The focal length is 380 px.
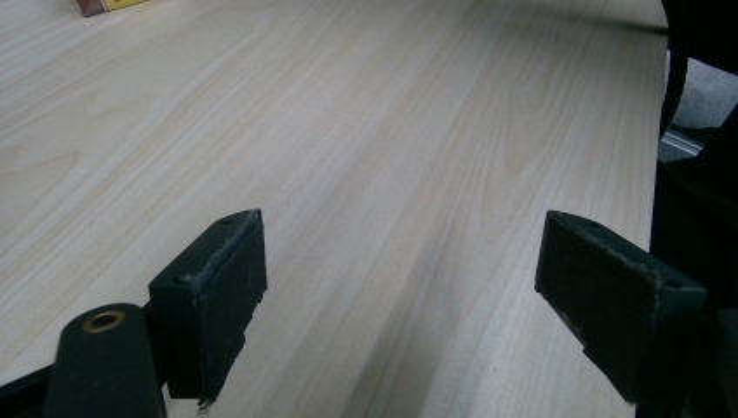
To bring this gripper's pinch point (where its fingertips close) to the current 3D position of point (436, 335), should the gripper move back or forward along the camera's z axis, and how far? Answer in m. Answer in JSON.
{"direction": "forward", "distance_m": 0.025}

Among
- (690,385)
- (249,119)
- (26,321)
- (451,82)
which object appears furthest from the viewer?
(451,82)

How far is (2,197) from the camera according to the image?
14.4cm

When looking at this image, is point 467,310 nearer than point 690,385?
No

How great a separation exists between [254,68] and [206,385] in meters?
0.170

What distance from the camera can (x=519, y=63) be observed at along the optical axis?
229 millimetres

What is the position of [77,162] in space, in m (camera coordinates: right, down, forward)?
(-0.121, -0.019, 0.156)

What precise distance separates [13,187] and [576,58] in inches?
11.83

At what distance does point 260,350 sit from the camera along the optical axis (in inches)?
5.06

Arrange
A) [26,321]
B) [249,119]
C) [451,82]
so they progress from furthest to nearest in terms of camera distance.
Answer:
[451,82], [249,119], [26,321]

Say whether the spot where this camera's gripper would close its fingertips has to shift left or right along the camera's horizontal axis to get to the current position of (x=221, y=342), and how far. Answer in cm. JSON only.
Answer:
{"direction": "left", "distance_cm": 3.8}

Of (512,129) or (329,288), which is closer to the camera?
(329,288)

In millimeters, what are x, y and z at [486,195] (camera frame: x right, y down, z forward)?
(54, -6, 174)

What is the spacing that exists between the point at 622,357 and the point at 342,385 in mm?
86

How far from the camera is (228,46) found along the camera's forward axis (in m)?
0.203

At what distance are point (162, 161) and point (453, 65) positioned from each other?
162 mm

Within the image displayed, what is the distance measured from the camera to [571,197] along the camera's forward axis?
0.180m

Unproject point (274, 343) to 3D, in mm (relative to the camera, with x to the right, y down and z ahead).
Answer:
(-33, 47, 130)

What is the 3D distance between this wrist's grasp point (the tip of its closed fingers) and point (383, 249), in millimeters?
41

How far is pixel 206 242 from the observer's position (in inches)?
3.02

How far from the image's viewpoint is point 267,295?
0.138 m

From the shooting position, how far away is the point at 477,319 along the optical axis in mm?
144

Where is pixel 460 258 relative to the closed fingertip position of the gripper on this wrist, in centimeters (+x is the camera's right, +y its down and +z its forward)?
(2.8, 1.3, 4.2)

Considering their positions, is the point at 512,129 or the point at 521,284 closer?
the point at 521,284

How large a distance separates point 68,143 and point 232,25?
106 mm

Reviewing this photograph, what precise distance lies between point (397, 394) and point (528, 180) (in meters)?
0.116

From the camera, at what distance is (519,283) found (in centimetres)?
15.4
